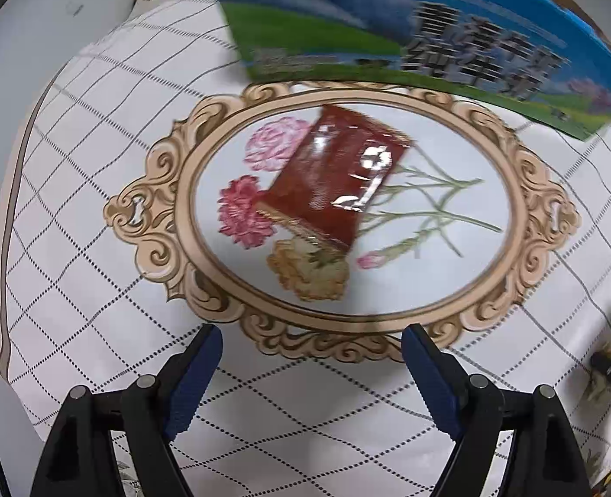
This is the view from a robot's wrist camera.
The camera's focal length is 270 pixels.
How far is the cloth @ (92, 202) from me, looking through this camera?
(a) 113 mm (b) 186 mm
(b) 186 mm
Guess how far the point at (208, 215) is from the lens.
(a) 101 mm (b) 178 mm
(b) 178 mm
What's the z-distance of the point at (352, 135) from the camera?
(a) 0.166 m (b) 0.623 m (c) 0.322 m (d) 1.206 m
(a) 0.166 m
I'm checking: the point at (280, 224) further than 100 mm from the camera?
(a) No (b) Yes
(b) Yes
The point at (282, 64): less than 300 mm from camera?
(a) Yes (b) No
(a) Yes
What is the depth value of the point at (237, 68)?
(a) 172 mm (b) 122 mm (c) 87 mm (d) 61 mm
(a) 172 mm
